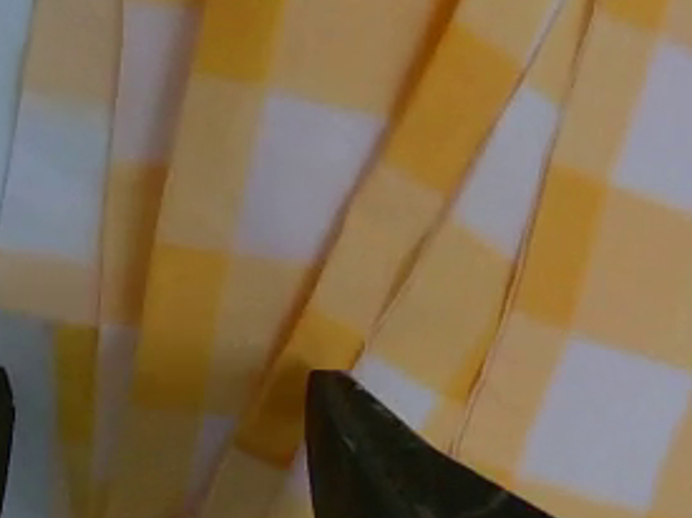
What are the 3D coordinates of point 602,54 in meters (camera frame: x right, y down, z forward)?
(0.042, -0.034, 0.173)

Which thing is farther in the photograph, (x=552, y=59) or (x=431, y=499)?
(x=552, y=59)

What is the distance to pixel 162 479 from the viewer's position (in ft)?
0.510

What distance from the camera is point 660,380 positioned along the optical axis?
176mm

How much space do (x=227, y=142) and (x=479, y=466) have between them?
67 mm

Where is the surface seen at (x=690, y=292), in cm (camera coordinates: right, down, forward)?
(5.9, 0.6, 17.8)

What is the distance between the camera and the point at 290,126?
16.0 centimetres

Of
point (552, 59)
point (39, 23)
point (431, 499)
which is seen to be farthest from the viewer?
point (552, 59)

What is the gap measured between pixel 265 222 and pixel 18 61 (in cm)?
4.7

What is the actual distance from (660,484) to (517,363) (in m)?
0.033

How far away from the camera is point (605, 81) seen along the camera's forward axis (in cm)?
17.3

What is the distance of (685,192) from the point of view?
0.177 metres

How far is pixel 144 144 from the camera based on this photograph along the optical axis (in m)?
0.156

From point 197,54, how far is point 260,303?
4.1cm

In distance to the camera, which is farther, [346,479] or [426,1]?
[426,1]

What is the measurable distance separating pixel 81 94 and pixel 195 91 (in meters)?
0.018

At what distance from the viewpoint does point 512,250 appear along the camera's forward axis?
0.170 m

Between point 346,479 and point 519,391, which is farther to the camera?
point 519,391

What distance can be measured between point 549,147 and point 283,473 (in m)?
0.070

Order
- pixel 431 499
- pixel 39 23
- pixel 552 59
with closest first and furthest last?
pixel 431 499
pixel 39 23
pixel 552 59

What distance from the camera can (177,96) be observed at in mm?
157

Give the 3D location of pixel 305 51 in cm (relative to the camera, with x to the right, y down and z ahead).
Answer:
(-0.7, -3.3, 16.0)

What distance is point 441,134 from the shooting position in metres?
0.165
